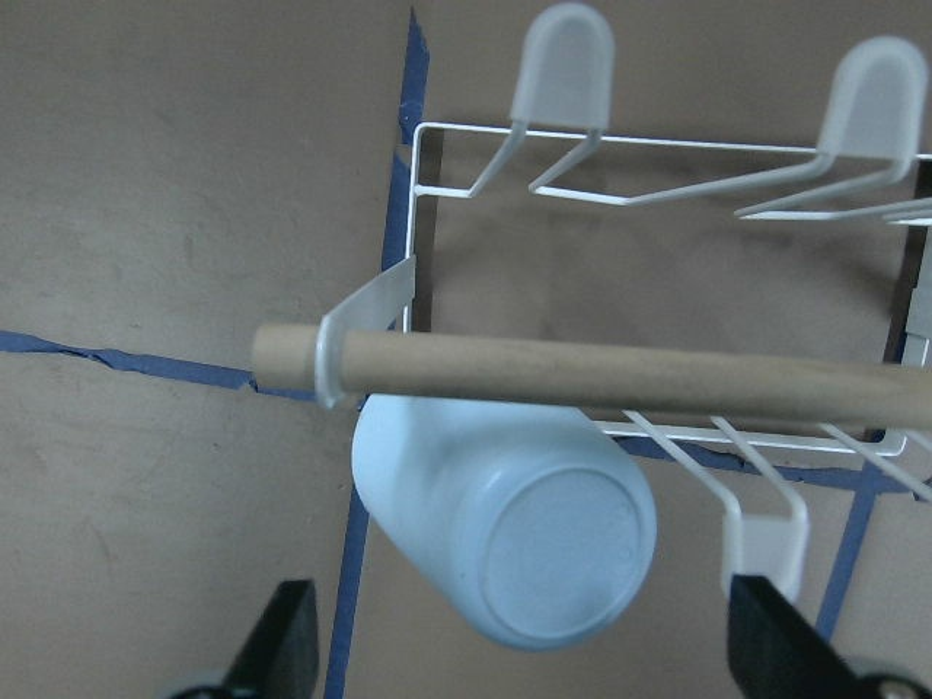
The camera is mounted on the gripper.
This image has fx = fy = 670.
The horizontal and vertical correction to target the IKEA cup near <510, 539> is 0.3 centimeters left and 1.6 centimeters up.
